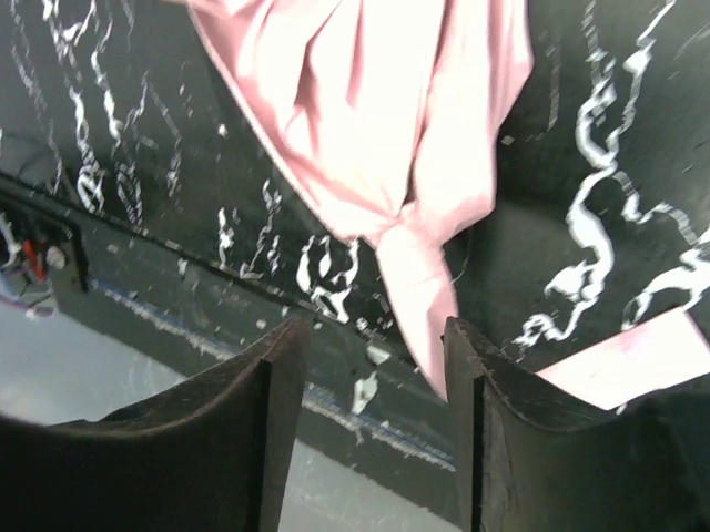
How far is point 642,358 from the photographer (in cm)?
21.5

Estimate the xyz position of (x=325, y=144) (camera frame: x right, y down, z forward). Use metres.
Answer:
(-0.011, -0.049, 0.195)

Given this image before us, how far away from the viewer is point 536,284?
0.229 meters

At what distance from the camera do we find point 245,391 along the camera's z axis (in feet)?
0.294

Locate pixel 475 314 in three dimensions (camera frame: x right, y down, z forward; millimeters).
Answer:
(65, 26, 254)

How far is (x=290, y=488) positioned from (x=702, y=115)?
39.8 centimetres

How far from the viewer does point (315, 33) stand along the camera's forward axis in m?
0.182

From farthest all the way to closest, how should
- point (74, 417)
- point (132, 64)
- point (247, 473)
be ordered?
point (74, 417), point (132, 64), point (247, 473)

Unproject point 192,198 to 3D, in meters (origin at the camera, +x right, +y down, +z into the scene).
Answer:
(-0.107, -0.045, 0.330)

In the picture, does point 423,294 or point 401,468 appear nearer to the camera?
point 423,294

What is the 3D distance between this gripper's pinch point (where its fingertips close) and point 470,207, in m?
0.065

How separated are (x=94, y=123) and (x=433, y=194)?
0.276 metres

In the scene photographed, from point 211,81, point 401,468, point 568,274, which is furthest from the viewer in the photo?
point 401,468

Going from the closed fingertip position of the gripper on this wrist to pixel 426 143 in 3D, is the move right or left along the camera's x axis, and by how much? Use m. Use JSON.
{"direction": "right", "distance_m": 0.021}

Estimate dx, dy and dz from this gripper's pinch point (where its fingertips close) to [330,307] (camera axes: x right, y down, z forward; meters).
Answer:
(-0.021, 0.007, 0.157)

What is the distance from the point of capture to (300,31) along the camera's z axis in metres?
0.184

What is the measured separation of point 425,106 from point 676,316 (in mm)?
144

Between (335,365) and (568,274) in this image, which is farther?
(335,365)

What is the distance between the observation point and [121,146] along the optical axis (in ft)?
1.132

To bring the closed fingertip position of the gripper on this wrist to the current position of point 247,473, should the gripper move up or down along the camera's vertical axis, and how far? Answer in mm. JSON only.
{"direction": "down", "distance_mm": 19}

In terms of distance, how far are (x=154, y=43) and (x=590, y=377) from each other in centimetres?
30.6

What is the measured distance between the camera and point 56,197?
16.46 inches

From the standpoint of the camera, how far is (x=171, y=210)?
13.59 inches

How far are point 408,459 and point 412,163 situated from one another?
0.223 m

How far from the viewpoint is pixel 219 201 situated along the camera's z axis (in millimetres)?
318

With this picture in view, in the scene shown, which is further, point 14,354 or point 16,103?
point 14,354

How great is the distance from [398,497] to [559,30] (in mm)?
314
